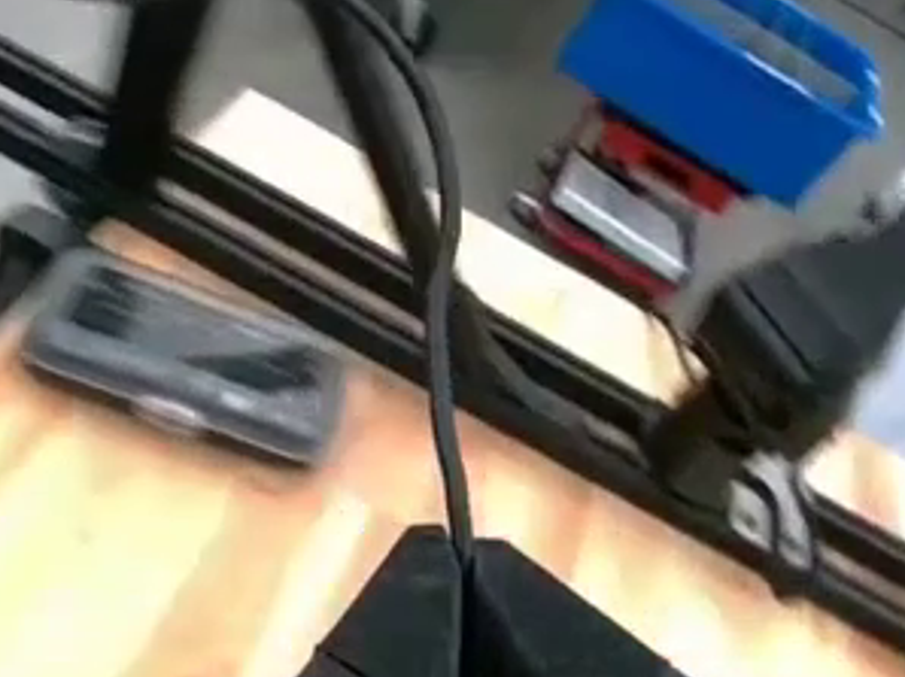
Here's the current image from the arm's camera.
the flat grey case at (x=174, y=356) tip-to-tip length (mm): 151
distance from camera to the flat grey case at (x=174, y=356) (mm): 476
